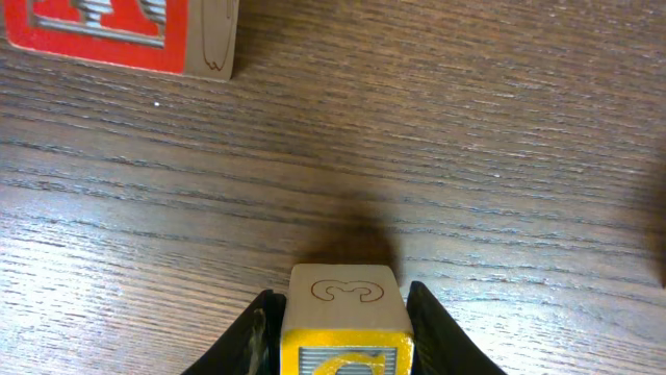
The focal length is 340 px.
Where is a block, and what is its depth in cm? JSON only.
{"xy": [348, 332], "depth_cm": 7.3}
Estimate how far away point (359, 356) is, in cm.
7.5
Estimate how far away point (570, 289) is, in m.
0.107
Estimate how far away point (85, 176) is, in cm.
9.6
